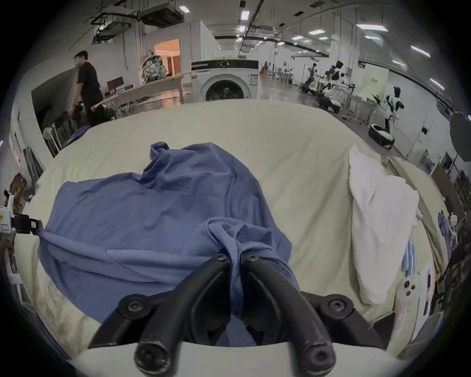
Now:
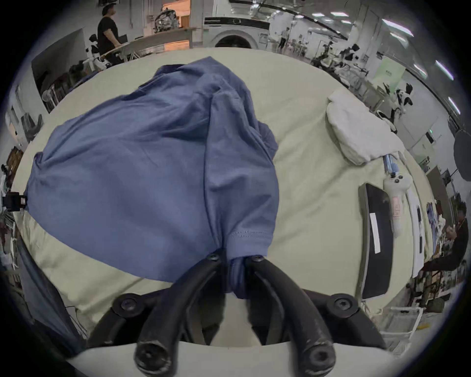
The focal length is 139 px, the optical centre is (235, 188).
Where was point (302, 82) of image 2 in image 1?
[317, 163]
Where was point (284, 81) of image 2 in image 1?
[299, 177]
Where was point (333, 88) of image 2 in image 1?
[347, 149]
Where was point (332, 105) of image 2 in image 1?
[359, 217]
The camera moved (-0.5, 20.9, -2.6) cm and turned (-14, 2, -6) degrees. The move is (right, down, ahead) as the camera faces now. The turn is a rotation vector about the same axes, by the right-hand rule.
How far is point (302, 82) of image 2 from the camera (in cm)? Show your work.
Match in image 1: (317, 163)
Lens distortion: too large to triangulate
Depth: about 30.5 cm
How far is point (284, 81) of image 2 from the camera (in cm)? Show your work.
Match in image 1: (299, 177)
Lens distortion: too large to triangulate
Depth: about 28.1 cm
